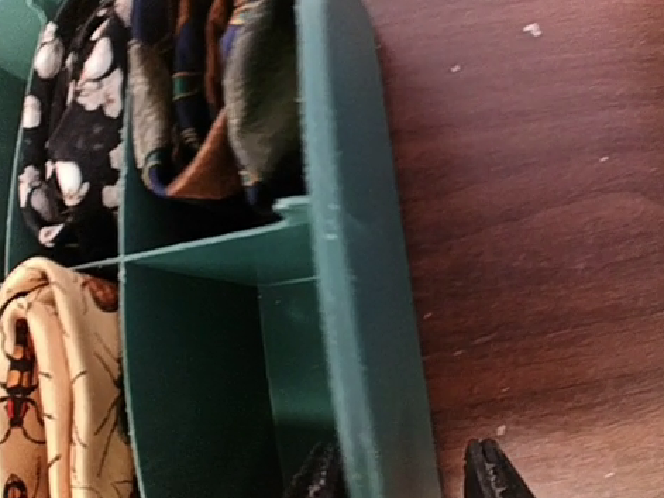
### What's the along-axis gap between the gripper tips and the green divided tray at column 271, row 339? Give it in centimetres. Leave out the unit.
6.1

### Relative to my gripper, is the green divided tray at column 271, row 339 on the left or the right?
left

